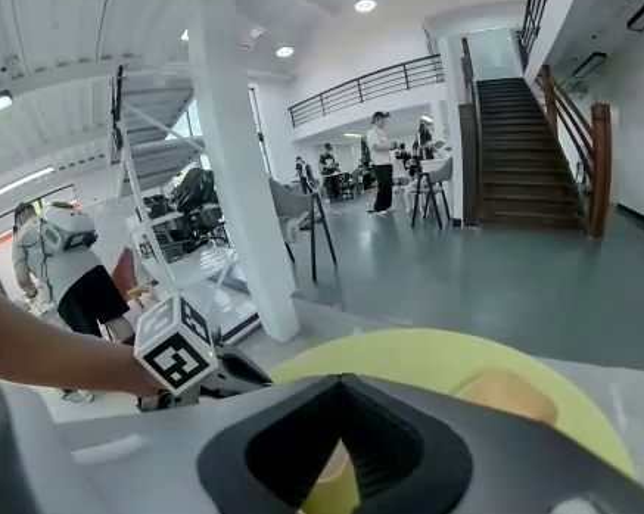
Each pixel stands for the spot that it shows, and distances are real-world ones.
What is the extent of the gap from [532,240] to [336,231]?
215.3cm

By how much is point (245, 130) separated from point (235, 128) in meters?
0.06

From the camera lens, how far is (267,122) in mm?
5773

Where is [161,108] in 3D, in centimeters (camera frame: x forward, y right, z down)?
(130.0, -120.6, -109.4)

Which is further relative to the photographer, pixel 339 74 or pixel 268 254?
pixel 339 74

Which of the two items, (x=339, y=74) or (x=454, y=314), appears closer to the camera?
(x=454, y=314)

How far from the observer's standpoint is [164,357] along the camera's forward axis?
0.641 feet

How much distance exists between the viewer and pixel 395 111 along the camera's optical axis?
188.98 inches

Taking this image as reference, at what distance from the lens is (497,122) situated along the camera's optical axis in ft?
8.71

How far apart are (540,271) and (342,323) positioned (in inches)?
54.39

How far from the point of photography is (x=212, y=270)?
4.579 ft

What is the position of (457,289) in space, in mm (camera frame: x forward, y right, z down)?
(1187, 812, 194)

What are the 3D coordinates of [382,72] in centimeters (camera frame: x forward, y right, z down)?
(456.4, 141.8, -466.5)

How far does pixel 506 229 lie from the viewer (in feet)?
6.01

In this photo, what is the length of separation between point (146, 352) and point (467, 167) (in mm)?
2556

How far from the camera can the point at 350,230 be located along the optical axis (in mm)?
2795

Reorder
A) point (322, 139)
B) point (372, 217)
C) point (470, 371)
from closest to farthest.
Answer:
point (470, 371) → point (372, 217) → point (322, 139)

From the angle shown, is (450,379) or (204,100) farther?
(204,100)

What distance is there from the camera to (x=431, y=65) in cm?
398.5

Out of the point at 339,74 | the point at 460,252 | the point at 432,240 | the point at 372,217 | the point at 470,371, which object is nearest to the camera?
the point at 470,371

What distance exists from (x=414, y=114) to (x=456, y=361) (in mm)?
6353

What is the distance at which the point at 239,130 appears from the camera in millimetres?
1094

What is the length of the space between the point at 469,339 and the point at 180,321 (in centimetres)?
45.0
